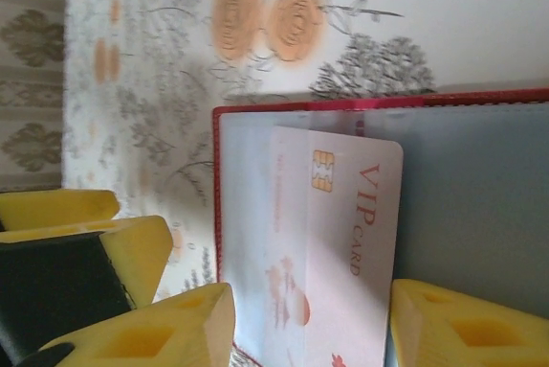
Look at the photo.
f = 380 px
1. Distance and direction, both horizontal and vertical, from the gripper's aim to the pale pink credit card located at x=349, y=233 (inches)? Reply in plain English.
0.4in to the right and 0.2in up, roughly.
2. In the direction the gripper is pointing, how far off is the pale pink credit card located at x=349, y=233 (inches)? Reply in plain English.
0.8in forward.
